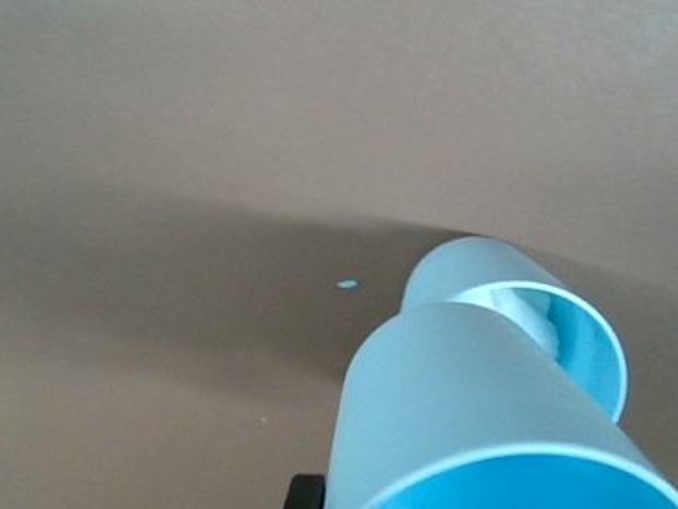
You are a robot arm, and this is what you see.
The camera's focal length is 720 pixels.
(1) Of pixel (238, 35) and pixel (535, 491), which sits deeper in the scene?
Solution: Pixel (238, 35).
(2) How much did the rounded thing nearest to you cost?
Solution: Can't tell from the photo.
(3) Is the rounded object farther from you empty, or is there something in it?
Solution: It has something white inside it.
(4) I need to know: is pixel (345, 452) over 300 mm from the camera? (Y/N)
Solution: N.
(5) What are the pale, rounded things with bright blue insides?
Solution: They look like cups.
(6) The cup at (490, 449) is how far from the camera?
Solution: ~109 mm.
